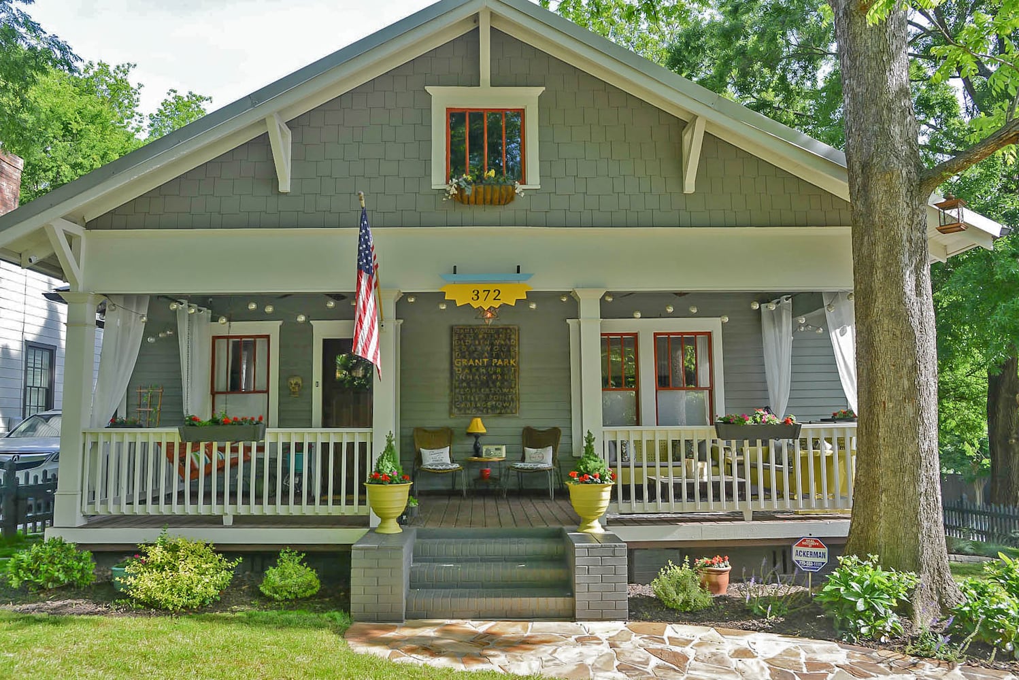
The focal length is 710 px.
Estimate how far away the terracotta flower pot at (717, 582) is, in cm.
697.3
